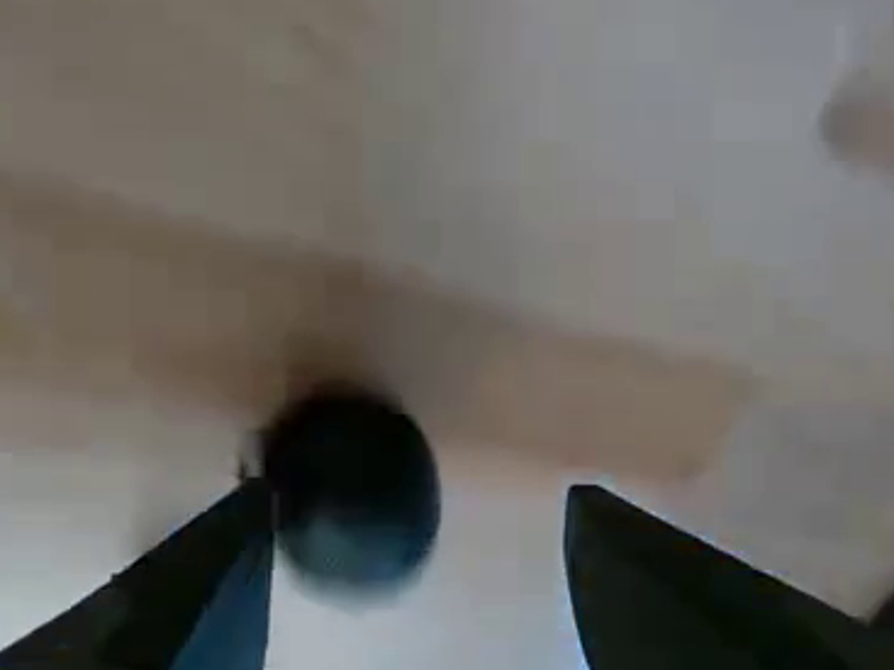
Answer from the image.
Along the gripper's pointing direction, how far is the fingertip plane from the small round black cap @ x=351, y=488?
Along the gripper's pointing direction, the small round black cap @ x=351, y=488 lies ahead of the fingertips by 8 mm.

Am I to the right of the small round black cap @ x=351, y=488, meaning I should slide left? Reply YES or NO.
YES

